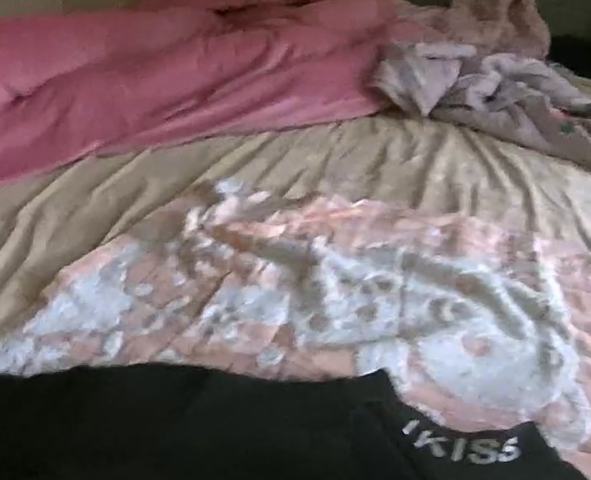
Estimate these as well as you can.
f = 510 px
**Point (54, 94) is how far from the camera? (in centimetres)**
Close to 76.5 cm.

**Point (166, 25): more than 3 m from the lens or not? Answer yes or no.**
no

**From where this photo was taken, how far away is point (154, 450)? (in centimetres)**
30.0 cm, roughly.

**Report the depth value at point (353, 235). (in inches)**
Point (353, 235) sits about 21.9 in away.

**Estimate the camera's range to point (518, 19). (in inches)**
Roughly 54.8 in.

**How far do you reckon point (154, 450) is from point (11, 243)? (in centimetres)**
approx 37.5 cm

